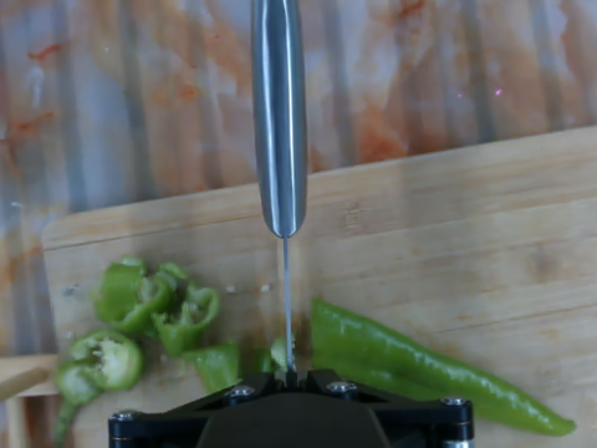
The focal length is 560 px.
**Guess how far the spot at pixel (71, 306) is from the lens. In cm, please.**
30.9 centimeters.

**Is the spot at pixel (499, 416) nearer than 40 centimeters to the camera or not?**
Yep.

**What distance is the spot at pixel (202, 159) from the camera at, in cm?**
33.0 centimeters.

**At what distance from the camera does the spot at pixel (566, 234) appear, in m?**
0.304 meters.

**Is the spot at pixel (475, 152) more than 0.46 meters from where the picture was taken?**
Nope.

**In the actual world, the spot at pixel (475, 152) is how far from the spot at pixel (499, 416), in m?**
0.139 meters.

